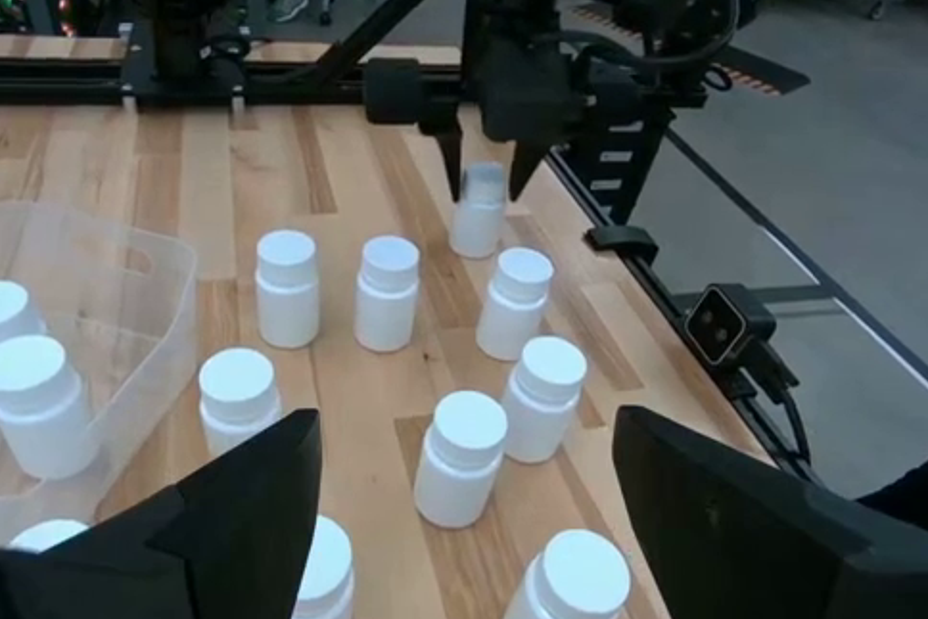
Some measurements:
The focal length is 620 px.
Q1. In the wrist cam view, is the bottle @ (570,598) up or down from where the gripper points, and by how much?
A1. 5 inches down

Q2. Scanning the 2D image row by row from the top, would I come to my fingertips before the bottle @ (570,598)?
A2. yes

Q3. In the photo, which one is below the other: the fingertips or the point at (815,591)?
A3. the point at (815,591)

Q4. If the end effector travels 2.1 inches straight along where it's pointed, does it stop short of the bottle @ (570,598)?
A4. yes

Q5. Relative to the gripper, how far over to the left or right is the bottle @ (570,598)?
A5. 2 inches to the right

